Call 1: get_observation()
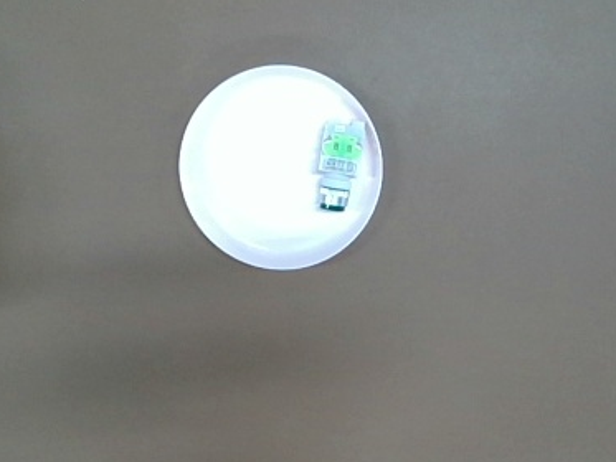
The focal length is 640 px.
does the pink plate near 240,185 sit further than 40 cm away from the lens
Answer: yes
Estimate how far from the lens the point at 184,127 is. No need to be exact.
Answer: 60 cm
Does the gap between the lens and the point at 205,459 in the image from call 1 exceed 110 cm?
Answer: no
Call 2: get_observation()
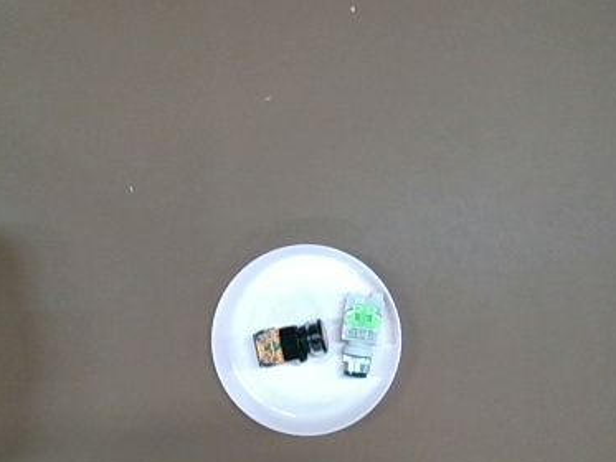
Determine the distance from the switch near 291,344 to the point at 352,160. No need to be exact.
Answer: 19 cm
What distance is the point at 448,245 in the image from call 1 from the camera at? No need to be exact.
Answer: 60 cm
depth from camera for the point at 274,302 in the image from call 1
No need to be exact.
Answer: 62 cm
